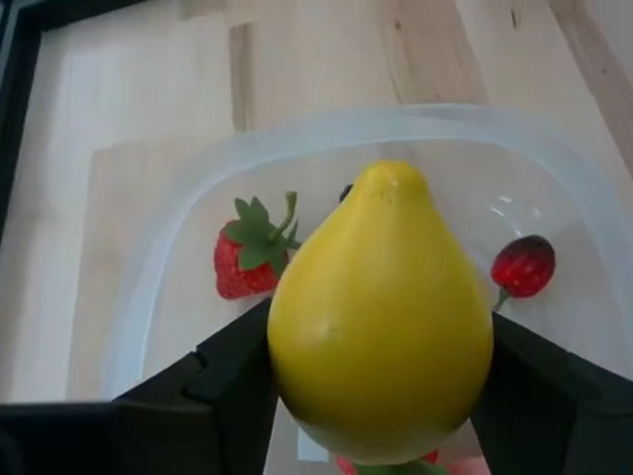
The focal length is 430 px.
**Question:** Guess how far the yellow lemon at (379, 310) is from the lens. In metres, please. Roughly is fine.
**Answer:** Roughly 0.07 metres from the viewpoint.

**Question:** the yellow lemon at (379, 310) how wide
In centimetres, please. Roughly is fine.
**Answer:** It measures about 4 centimetres.

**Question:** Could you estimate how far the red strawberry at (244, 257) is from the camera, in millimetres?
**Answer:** Close to 158 millimetres.

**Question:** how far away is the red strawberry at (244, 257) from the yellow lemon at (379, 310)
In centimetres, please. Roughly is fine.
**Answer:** I get 9 centimetres.

